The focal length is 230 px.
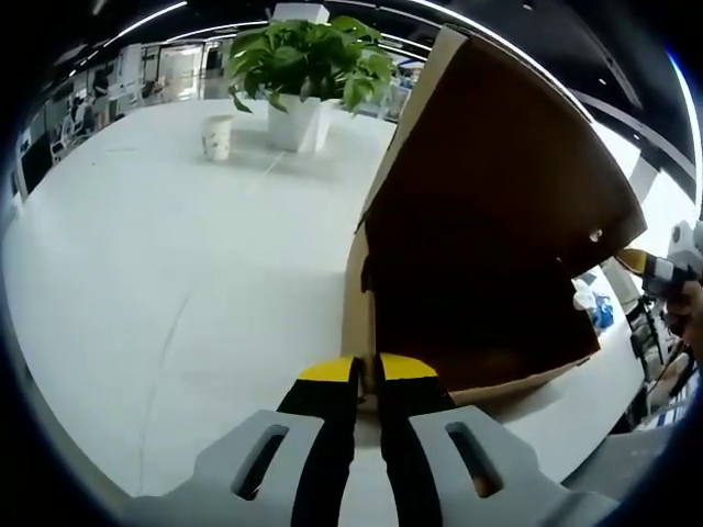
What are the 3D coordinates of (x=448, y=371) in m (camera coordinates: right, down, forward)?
(0.085, 0.114, 0.195)

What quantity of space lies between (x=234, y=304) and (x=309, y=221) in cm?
15.3

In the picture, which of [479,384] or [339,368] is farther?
[479,384]

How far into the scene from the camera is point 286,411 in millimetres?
61

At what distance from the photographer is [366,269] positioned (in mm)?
162

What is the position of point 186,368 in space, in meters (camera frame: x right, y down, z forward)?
(-0.150, 0.098, 0.140)

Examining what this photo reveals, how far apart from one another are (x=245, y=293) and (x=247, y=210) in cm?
13.8

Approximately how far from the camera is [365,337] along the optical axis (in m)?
0.124

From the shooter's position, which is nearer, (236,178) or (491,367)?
(491,367)

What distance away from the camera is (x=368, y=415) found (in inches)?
6.27

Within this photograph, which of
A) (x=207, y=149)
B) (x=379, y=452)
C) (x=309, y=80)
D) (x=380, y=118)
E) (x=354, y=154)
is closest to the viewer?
(x=379, y=452)

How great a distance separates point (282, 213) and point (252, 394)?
0.232 meters

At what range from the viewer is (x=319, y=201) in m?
0.345

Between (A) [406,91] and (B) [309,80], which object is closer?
(B) [309,80]

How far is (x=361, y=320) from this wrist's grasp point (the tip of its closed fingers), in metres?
0.019

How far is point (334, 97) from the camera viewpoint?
1.215 feet

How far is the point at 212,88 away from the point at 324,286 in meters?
5.350

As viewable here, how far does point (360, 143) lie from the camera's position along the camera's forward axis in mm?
586

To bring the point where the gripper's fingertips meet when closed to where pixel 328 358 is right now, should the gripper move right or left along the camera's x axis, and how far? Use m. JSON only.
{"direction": "left", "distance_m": 0.026}

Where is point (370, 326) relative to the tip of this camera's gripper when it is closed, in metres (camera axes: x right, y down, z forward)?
(0.008, -0.011, 0.000)

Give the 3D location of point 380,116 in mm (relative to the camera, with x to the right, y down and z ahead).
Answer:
(198, -1409, 2082)

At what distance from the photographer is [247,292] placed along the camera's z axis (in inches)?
8.29

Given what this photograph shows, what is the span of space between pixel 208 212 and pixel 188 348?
19.5cm

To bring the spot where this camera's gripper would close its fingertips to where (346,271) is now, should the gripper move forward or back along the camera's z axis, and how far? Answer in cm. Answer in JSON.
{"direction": "forward", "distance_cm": 10.7}

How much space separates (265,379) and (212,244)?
0.560ft

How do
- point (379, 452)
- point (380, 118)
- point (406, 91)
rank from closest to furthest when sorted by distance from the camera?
point (379, 452) → point (380, 118) → point (406, 91)

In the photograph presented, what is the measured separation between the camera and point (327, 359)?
0.616 ft
